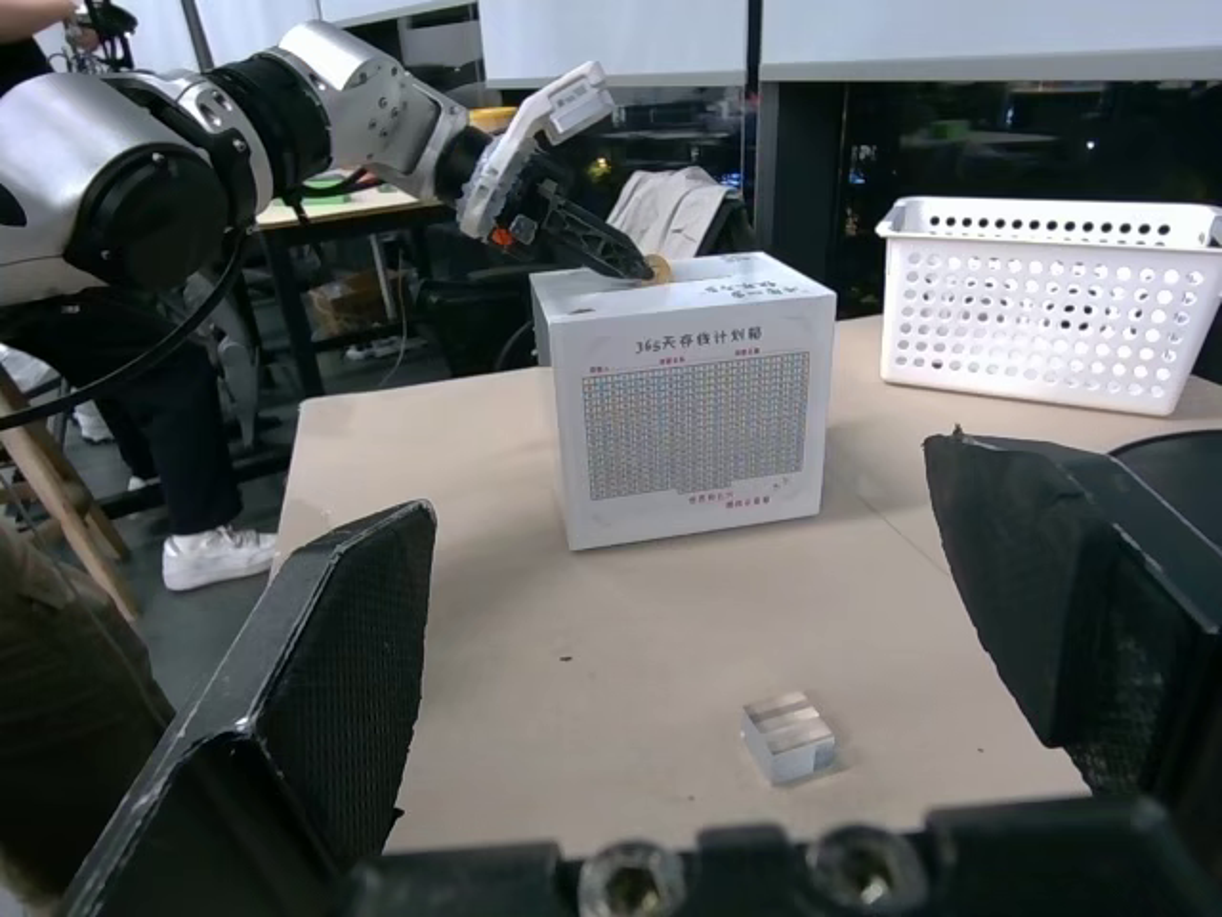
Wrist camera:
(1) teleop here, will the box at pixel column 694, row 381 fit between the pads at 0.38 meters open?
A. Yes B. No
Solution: A
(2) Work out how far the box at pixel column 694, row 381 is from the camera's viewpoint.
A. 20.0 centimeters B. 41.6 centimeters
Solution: B
